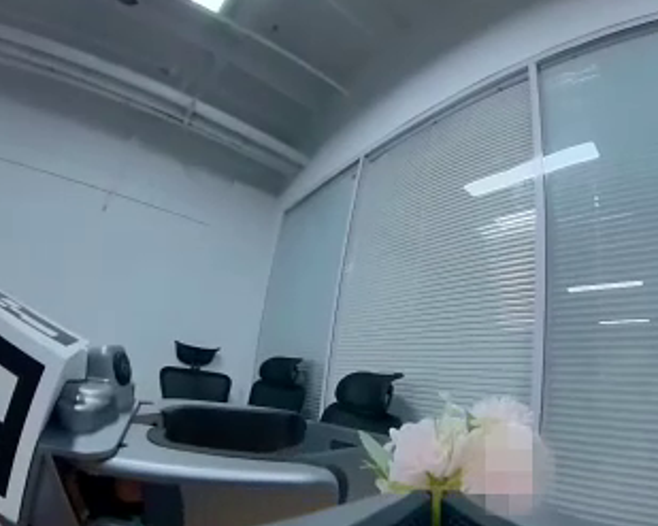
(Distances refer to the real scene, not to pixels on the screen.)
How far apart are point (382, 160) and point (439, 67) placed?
60.9cm

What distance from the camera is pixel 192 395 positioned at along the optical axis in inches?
85.23

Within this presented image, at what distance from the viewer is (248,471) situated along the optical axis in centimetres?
10.1

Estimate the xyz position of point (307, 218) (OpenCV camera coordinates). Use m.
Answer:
(-0.149, -0.308, 2.337)

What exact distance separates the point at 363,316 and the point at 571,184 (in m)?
0.995

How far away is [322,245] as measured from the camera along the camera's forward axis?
1.993m

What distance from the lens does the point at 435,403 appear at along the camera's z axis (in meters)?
0.949

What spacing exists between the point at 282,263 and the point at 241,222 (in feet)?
1.970

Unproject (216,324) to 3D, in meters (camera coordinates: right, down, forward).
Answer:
(-0.864, 0.437, 2.495)

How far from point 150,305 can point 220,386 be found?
76.4 centimetres

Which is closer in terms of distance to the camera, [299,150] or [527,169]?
[527,169]

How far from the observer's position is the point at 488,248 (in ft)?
3.210

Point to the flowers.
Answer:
[452,439]

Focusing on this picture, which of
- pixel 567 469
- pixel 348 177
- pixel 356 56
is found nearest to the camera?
pixel 567 469

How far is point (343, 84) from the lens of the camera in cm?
274.9

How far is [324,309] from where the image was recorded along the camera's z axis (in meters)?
1.738

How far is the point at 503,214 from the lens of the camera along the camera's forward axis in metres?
0.972

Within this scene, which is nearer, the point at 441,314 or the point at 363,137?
the point at 441,314
